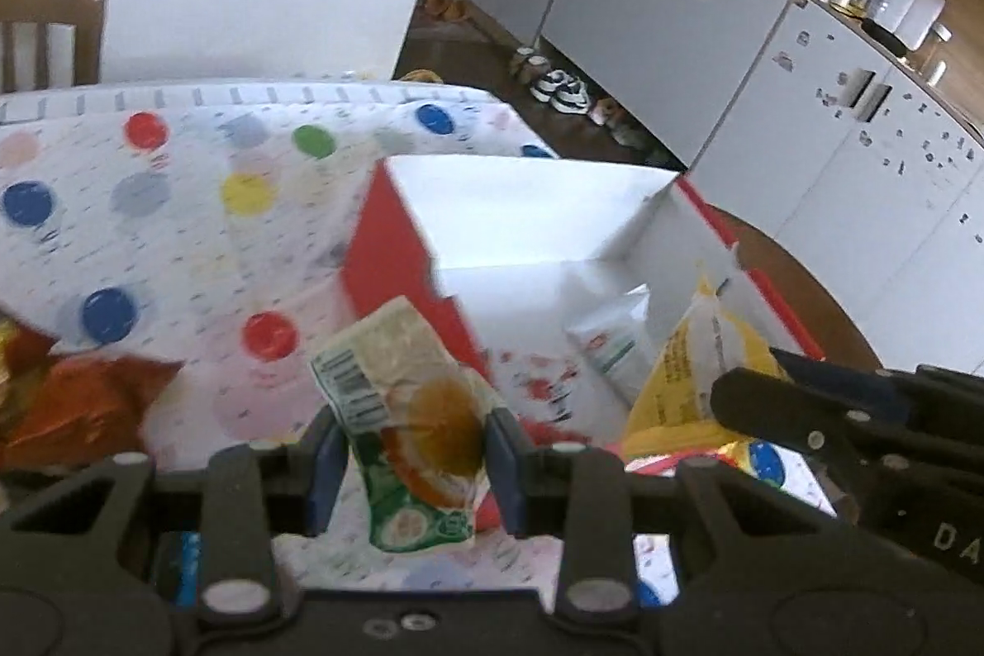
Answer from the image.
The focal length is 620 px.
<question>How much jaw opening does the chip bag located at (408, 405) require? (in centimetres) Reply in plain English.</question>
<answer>The chip bag located at (408, 405) is approximately 3.8 cm in width.</answer>
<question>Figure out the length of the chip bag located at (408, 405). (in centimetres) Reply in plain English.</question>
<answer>The length of the chip bag located at (408, 405) is about 6.3 cm.</answer>
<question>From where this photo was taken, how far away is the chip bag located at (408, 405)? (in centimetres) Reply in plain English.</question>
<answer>The chip bag located at (408, 405) appears at a camera distance of 14.5 cm.</answer>
